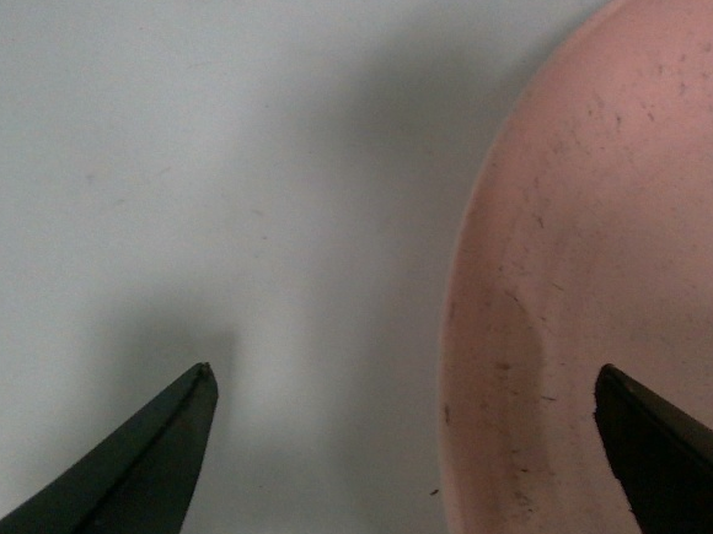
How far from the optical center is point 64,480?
0.221 feet

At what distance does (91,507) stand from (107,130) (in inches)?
3.81

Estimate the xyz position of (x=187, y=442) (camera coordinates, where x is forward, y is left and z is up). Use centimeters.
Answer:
(8.7, 3.0, -3.1)

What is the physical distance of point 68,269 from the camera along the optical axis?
11.7cm

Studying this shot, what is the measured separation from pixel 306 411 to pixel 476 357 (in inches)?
1.62

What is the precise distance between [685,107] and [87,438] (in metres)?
0.17

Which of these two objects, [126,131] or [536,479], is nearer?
[536,479]

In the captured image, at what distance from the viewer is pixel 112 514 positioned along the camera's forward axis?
0.07m

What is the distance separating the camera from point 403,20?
14.0cm

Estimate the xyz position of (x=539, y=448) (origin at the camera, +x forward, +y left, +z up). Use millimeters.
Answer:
(106, -39, -39)

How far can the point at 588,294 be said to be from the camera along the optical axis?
0.12 metres

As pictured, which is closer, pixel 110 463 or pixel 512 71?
pixel 110 463

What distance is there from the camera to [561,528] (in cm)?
10.4

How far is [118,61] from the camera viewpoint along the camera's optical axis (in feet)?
0.43

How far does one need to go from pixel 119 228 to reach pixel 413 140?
7.9 centimetres

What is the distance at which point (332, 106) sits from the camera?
0.434 feet

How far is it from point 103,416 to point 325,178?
78 millimetres

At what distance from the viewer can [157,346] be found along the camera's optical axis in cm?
11.5

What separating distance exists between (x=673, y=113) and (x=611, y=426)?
83 millimetres

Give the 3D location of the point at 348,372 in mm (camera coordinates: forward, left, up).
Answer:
(117, 2, -25)

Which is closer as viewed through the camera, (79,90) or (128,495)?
(128,495)

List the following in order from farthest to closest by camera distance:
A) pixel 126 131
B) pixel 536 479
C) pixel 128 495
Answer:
pixel 126 131 → pixel 536 479 → pixel 128 495

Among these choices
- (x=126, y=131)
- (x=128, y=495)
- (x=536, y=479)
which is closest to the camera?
(x=128, y=495)
